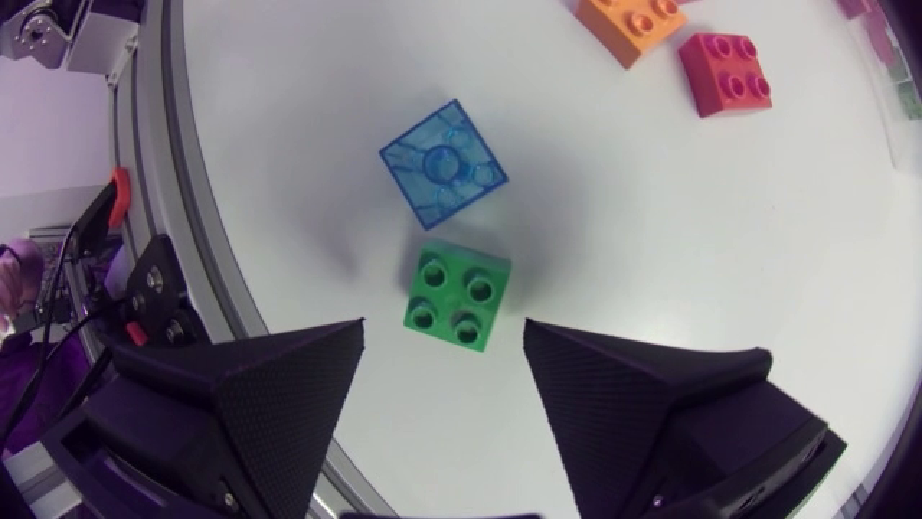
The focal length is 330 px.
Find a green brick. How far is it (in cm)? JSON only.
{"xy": [460, 294], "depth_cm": 11.0}
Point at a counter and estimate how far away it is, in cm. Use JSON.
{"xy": [650, 260], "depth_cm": 11.2}
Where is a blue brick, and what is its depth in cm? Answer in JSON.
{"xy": [442, 163], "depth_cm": 10.3}
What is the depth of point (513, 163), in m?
0.12
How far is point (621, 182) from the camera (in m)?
0.11
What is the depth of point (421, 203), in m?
0.11
